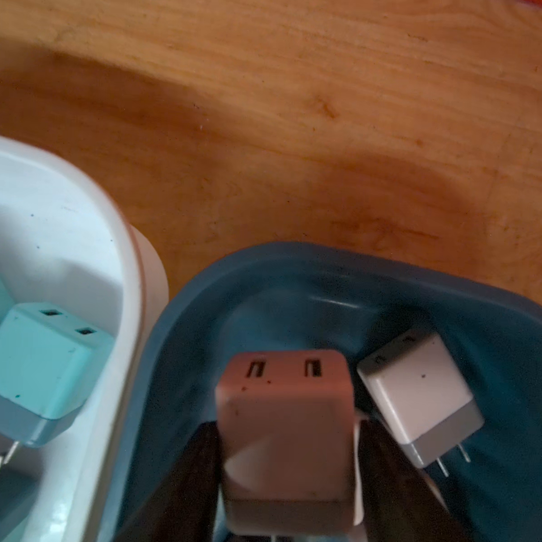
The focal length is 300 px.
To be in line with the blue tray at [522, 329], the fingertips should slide nine centimetres to the right.
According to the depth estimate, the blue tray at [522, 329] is eleven centimetres from the camera.
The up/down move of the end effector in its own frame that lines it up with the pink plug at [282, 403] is two centimetres up.
